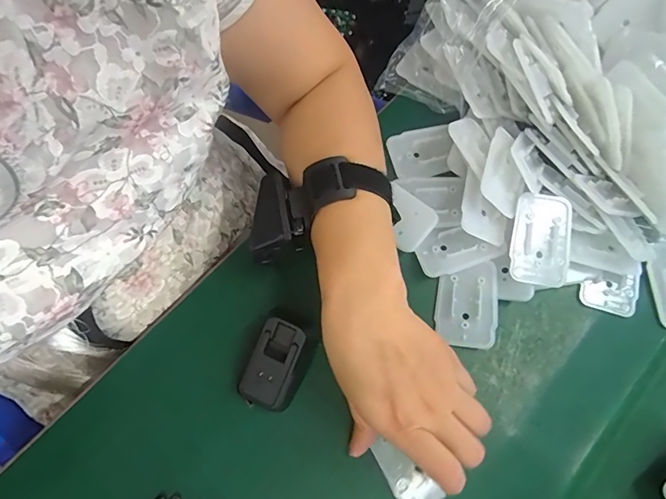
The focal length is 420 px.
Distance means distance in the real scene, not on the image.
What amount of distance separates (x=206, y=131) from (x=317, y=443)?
0.23 meters

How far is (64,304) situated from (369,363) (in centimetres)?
17.1

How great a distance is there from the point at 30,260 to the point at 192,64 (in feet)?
0.44

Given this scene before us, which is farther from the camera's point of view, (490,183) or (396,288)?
(490,183)

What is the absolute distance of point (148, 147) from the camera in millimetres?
244

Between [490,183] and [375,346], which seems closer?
[375,346]

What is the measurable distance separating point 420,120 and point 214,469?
322mm

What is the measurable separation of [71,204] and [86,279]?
43 millimetres

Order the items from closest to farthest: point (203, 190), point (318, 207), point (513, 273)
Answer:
point (318, 207) → point (513, 273) → point (203, 190)

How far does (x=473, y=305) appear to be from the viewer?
1.045ft

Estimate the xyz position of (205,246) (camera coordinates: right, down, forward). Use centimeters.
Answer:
(-10.8, -0.2, 36.4)

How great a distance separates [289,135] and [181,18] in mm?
124

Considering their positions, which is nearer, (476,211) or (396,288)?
(396,288)

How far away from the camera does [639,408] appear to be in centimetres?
31.3

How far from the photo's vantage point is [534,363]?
0.31 metres

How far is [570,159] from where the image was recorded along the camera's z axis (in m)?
0.33

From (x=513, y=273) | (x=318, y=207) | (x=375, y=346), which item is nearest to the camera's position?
(x=375, y=346)

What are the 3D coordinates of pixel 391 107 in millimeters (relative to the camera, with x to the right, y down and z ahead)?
(54, -128, 378)

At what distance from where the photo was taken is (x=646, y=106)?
295 mm

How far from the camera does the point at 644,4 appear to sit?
312mm

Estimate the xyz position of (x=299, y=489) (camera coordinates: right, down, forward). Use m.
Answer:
(-0.023, 0.168, 0.295)

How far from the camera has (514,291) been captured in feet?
1.03

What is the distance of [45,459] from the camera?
304 millimetres
